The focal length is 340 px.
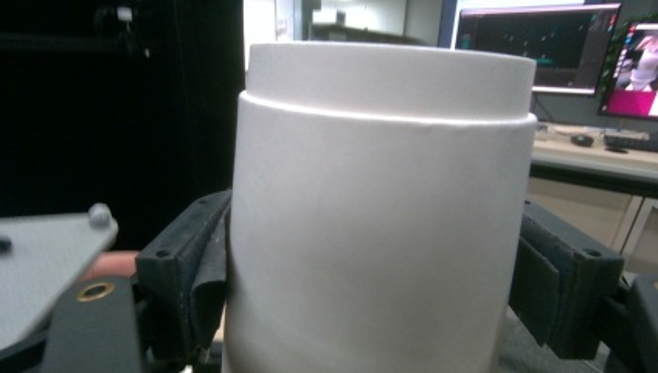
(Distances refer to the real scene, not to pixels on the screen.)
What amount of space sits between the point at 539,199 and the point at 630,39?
29.42 inches

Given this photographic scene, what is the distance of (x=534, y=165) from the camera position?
846 mm

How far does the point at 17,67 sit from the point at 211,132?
59.9 centimetres

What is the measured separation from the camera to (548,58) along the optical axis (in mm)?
1506

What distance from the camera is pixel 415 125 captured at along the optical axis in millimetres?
52

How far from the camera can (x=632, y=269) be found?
121.7cm

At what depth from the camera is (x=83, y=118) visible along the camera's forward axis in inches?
45.79

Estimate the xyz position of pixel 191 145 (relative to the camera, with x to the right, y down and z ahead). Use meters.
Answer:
(-0.536, -0.161, 1.321)

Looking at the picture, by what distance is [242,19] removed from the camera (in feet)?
4.096

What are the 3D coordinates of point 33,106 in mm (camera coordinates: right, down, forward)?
(-924, -250, 1049)

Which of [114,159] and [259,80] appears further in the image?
[114,159]

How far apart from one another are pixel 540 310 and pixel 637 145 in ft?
5.363

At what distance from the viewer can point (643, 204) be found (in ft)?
3.762

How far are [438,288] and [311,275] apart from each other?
0.023 metres

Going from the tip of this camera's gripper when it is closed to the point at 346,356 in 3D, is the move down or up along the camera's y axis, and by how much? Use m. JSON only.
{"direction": "down", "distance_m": 0.025}

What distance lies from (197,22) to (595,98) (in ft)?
5.590

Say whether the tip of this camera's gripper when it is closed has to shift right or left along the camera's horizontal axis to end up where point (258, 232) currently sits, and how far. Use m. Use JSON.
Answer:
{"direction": "left", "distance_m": 0.022}

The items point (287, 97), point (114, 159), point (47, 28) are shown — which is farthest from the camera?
point (114, 159)

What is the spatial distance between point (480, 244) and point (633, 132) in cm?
204.7

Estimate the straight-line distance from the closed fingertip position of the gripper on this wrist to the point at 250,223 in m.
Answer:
0.052

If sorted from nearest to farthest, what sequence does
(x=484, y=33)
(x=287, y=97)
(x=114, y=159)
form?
(x=287, y=97) → (x=114, y=159) → (x=484, y=33)

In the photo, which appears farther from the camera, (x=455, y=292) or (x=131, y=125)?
(x=131, y=125)

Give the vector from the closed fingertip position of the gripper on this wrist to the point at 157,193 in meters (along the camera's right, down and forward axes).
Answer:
(-0.740, 0.024, 1.326)

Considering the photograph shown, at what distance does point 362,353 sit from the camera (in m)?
0.062

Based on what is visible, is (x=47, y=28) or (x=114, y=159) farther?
(x=114, y=159)

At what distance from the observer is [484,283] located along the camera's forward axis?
64 millimetres

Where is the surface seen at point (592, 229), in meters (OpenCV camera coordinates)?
(0.989, 0.161, 1.256)
